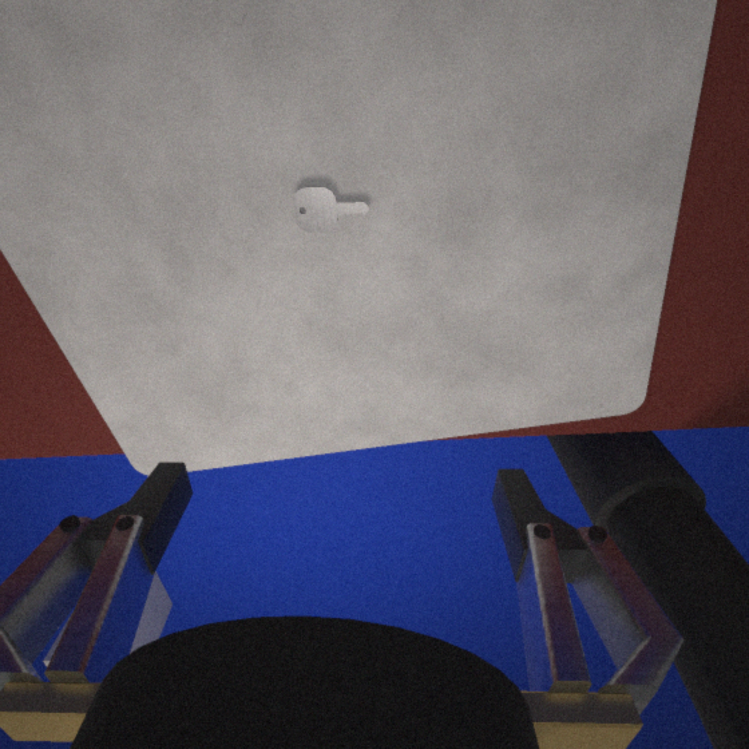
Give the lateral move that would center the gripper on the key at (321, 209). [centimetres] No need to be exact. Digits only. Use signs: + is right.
-2
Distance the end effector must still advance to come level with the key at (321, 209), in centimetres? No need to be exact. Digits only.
17
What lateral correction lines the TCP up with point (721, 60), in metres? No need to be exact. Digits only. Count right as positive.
0.19
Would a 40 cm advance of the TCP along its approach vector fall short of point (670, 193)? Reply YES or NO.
NO
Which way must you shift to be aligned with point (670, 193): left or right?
right
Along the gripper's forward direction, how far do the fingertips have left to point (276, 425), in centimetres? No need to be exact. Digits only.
17
